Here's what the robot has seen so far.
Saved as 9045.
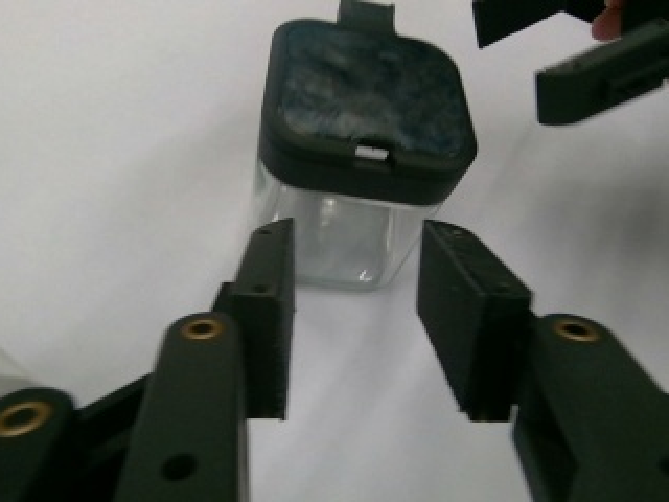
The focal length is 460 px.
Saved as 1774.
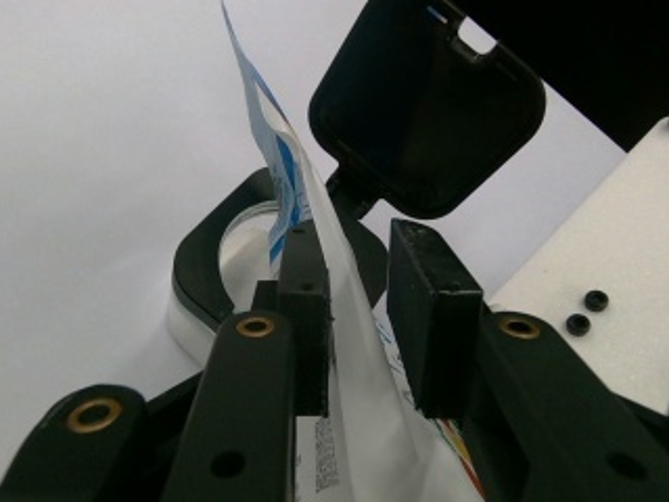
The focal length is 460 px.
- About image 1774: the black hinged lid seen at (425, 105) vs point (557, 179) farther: Point (557, 179).
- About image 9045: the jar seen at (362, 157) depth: 13.9 centimeters.
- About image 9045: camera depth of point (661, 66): 16.8 centimeters.
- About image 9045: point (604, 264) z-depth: 25.7 centimeters.
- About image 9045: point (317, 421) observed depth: 17.6 centimeters.
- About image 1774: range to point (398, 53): 16.1 centimeters.
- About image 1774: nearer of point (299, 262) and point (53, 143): Point (299, 262).
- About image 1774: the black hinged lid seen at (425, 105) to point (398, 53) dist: 2.1 centimeters.
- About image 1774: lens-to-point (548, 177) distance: 38.8 centimeters.
